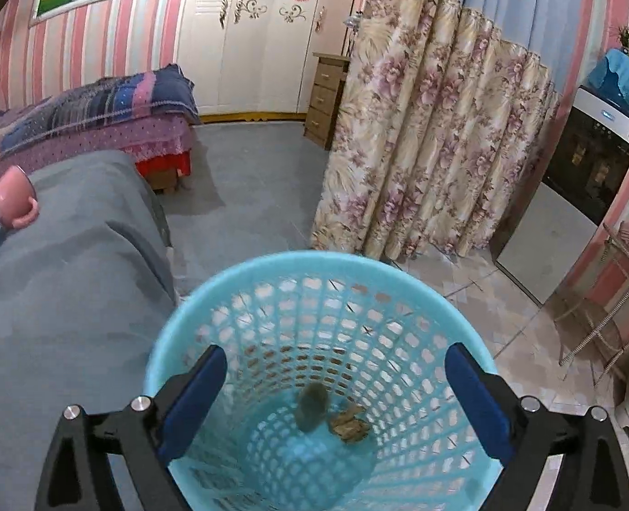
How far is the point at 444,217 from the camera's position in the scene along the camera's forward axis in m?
0.991

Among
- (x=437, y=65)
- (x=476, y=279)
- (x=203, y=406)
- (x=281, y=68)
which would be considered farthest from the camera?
(x=281, y=68)

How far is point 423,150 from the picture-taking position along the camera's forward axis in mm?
757

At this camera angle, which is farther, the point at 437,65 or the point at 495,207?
the point at 495,207

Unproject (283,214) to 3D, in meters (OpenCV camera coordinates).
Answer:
(-0.137, -0.184, 1.245)

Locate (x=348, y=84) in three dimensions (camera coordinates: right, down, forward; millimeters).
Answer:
(79, -439, 620)

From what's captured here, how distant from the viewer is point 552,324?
94.4cm

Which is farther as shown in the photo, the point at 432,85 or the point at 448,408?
the point at 432,85

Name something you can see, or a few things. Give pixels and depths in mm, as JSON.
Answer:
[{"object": "blue basket", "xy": [424, 293], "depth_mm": 235}]

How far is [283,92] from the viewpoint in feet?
7.828

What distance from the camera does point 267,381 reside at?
31.1 cm

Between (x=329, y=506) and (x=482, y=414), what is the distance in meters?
0.311

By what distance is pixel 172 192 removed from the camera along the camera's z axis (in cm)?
124.9

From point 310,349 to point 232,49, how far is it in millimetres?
2585

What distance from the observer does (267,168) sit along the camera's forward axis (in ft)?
5.266

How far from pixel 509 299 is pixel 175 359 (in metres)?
1.301

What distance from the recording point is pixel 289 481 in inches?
10.29

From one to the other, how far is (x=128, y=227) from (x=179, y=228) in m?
0.858
